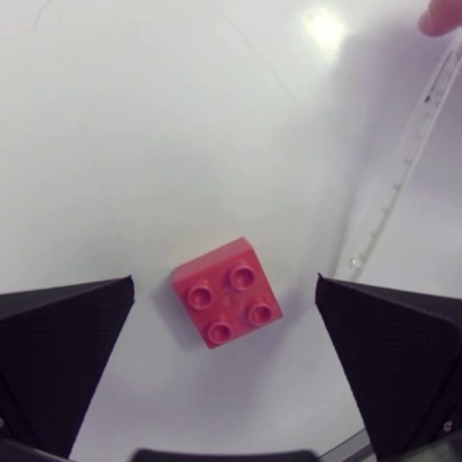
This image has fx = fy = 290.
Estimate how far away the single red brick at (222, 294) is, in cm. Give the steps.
Physical size ≈ 3.1 cm
Edges: (186, 312), (264, 275)
Apparent size = √((264 − 186)² + (312 − 275)²) = 86 px
Depth = focal length × physical size / apparent size = 290 × 3.1 / 86 = 10.5 cm
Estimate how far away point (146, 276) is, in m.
0.117
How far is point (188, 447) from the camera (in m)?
0.130
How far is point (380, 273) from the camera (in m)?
0.129
